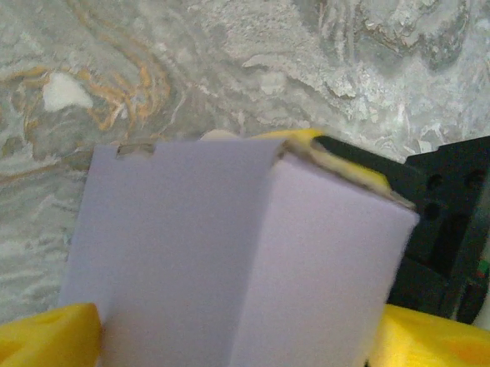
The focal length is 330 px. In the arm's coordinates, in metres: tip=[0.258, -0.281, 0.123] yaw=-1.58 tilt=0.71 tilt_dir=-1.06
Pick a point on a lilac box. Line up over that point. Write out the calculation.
Lilac box: pixel (232, 274)
Going straight down, the gripper lands at: (232, 323)
Offset right in the picture ≈ -0.018 m
Offset up in the picture ≈ 0.025 m
Picture right, in the arm's axes = (cos(yaw), sin(yaw)) = (cos(-1.58), sin(-1.58)) = (-0.009, -1.000)
Picture up, in the arm's axes = (-sin(yaw), cos(yaw)) = (1.000, -0.009)
Move = offset right × picture right + offset up × picture up = -0.018 × (-0.009, -1.000) + 0.025 × (1.000, -0.009) = (0.025, 0.018) m
Goal = tip + move = (0.258, -0.281) + (0.025, 0.018) = (0.283, -0.263) m
Distance to move = √(0.025² + 0.018²) = 0.031 m
Lined up before moving (within 0.02 m)? 0.031 ≥ 0.02, so no
